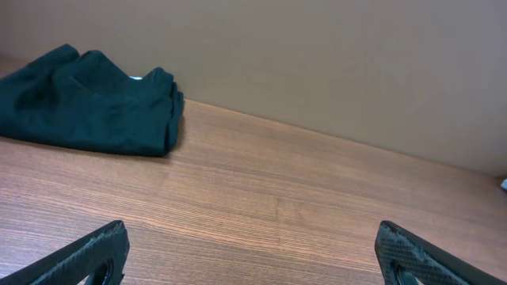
Seen from the wrist camera, the dark fabric seen at (76, 106) is offset from the fingertips by 29.2 centimeters to the left.
The forward distance from the fingertips along the gripper's axis to the dark fabric seen at (76, 106) is 33.0 centimeters.
